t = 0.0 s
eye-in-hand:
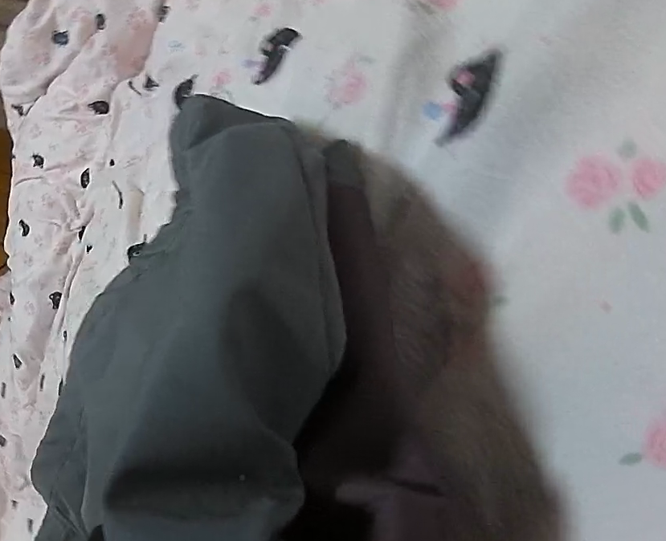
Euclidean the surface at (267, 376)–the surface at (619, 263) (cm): 6.6
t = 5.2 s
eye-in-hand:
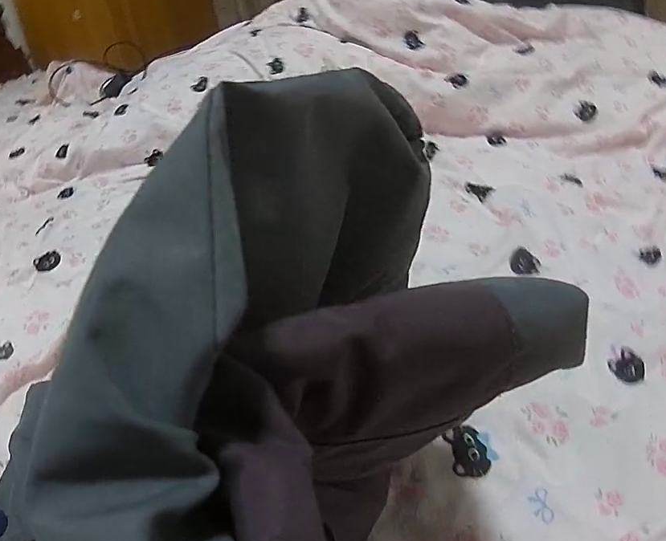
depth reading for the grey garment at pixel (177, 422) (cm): 7.3
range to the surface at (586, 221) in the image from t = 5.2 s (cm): 43.0
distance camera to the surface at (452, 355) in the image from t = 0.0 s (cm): 10.5
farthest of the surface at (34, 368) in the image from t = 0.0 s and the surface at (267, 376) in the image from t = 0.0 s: surface at (34, 368) in the image from t = 0.0 s
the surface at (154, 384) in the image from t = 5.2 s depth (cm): 7.3
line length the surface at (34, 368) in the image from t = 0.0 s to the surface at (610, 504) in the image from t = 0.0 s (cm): 88.8
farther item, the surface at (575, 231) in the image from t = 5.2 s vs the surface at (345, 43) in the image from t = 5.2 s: surface at (345, 43) in the image from t = 5.2 s
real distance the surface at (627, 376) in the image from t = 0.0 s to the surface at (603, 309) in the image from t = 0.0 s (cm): 1.3
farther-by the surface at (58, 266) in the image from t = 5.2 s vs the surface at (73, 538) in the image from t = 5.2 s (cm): 41.7
